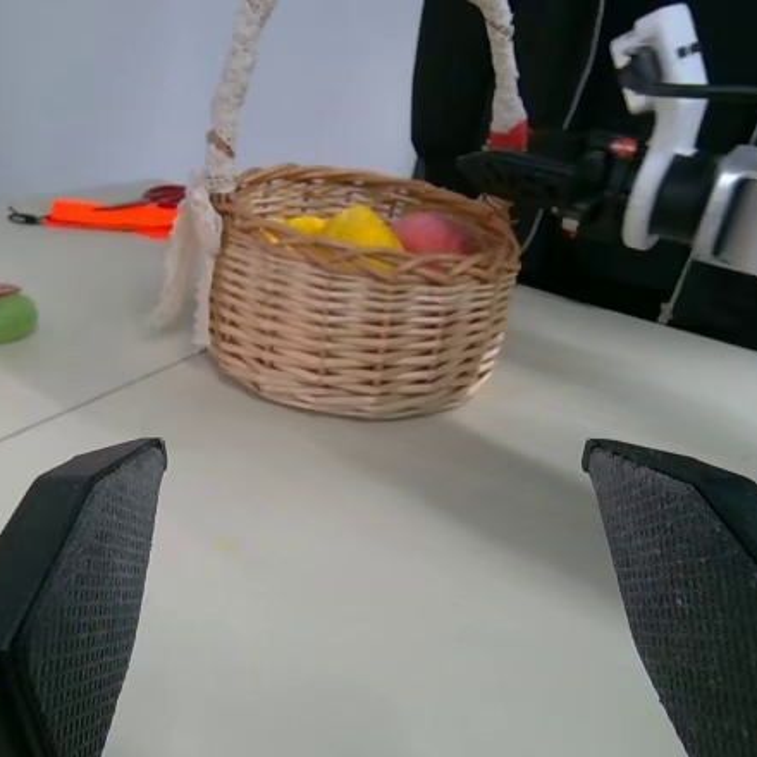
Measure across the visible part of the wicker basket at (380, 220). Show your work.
Physical size ≈ 18.5 cm
Edges: (208, 190), (517, 244)
Size in pixels = √((517 - 208)² + (244 - 190)²) = 314 px
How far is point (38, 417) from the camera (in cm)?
35.3
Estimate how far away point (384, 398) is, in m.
0.38
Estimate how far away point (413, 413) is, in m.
0.40
